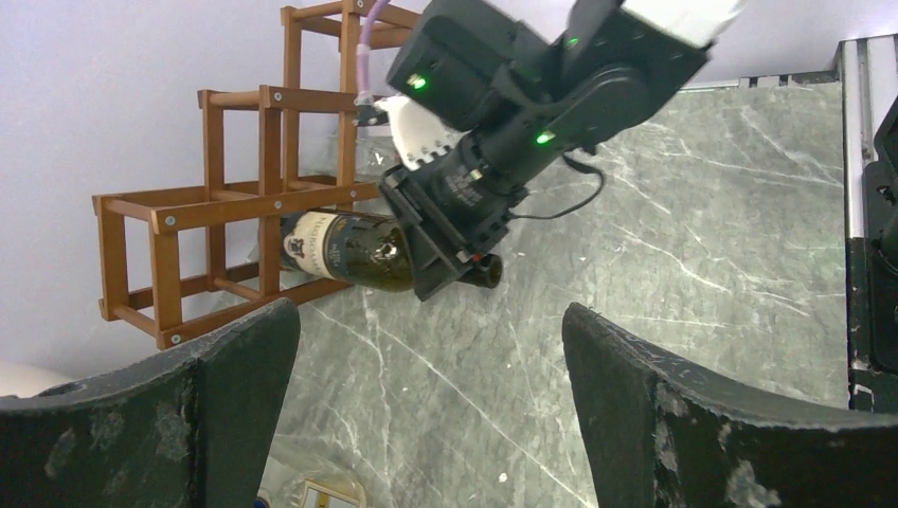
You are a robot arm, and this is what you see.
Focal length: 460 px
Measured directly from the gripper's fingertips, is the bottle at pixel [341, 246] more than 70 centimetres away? Nope.
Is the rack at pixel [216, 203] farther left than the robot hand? Yep.
